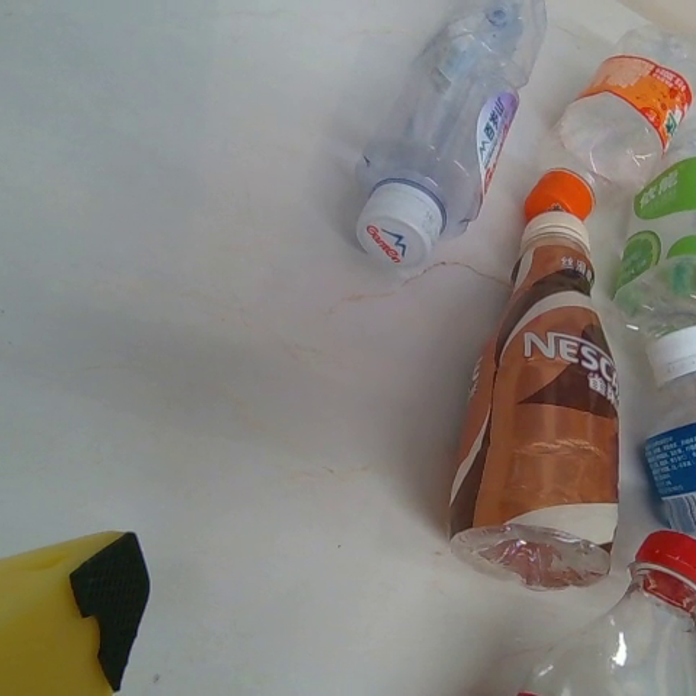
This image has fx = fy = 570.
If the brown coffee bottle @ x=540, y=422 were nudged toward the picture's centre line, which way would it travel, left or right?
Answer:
left
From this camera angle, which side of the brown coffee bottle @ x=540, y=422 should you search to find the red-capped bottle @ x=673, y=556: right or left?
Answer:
right
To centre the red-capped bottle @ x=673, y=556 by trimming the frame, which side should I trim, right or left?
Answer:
left
